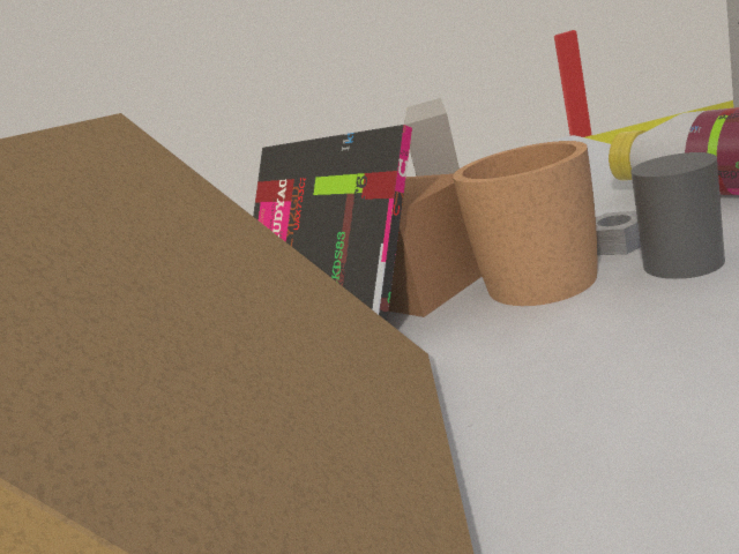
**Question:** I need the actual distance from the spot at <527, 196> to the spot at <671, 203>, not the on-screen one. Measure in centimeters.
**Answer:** 5.9

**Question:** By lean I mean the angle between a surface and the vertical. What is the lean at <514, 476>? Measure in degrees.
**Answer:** 90

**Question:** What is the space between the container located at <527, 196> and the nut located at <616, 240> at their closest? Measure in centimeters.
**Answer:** 0.8

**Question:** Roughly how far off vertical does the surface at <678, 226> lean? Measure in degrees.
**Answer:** 0

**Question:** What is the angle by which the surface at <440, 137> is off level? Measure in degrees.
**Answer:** 90

